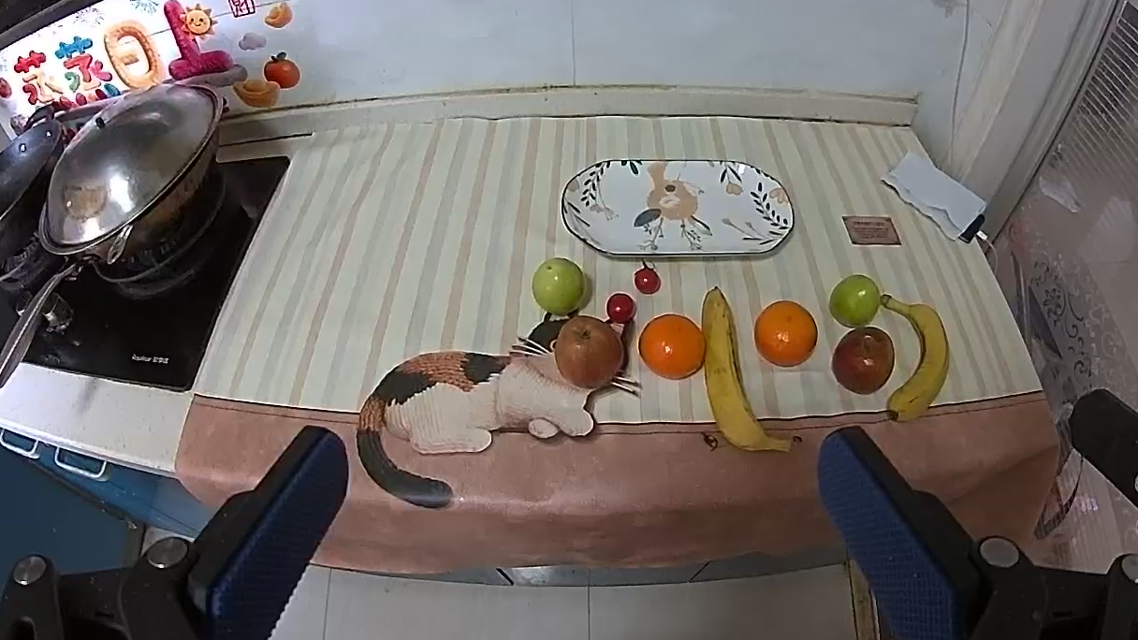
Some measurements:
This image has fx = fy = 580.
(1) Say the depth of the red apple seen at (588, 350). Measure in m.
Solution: 0.516 metres
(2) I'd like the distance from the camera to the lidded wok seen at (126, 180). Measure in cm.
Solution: 53.5 centimetres
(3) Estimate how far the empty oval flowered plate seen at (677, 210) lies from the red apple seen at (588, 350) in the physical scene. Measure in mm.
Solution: 255 millimetres
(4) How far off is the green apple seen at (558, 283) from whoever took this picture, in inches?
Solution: 22.6 inches
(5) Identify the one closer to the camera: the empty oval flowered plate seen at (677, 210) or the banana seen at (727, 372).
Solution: the banana
